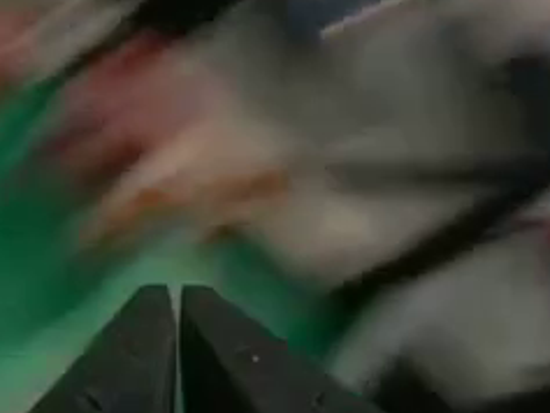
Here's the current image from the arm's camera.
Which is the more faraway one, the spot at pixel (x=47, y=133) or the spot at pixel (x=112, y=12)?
The spot at pixel (x=112, y=12) sits farther back.
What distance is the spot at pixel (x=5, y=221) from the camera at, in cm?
The camera is 57.0 cm from the spot at pixel (x=5, y=221).
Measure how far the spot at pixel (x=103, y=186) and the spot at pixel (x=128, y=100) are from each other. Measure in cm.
Approximately 7.7 cm.
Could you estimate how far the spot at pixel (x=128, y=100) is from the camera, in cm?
Around 62.5 cm.
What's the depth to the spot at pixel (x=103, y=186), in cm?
It's about 61.2 cm away.
